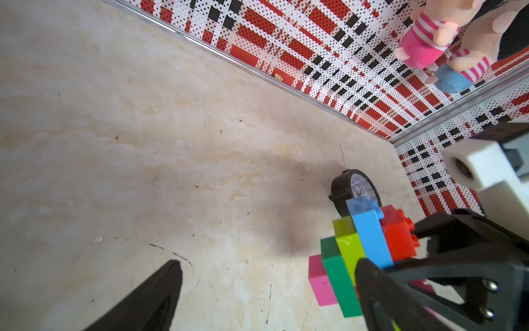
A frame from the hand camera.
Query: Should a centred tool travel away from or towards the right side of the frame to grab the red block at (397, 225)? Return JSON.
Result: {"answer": "towards"}
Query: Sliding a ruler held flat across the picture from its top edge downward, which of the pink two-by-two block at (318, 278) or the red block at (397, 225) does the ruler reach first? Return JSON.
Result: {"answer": "the red block"}
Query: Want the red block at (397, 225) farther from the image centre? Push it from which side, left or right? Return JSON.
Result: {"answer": "left"}
